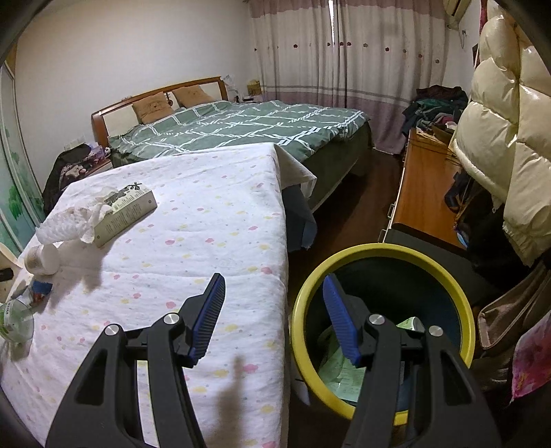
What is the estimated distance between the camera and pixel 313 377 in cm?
14.8

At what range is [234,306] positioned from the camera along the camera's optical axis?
16.2 cm

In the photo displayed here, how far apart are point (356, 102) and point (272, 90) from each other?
132.9 cm

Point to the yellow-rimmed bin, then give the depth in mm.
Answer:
[380,249], 262 mm

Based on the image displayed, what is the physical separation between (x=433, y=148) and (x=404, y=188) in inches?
31.06

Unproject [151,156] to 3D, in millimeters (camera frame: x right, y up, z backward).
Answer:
(-752, 423, -1106)

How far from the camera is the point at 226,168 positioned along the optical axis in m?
0.349

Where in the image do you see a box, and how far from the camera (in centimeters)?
[128, 208], 25.1 centimeters

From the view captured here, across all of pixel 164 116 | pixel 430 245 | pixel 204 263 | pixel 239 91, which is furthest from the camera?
pixel 239 91

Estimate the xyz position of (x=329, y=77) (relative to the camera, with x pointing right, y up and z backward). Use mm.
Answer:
(753, 2001, -2284)

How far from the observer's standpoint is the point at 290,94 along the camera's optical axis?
8.946 feet

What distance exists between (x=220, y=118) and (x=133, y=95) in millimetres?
1249

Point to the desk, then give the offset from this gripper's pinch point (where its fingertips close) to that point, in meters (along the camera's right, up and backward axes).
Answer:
(214,241), offset (-0.065, 0.019, -0.093)

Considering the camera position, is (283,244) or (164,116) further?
(164,116)

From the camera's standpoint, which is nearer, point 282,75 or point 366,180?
point 366,180

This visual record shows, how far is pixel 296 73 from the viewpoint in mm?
2485

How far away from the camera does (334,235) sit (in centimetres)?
135.6

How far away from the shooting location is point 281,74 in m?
2.603

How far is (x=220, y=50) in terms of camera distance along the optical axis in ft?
7.441

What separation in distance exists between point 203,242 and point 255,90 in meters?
3.567
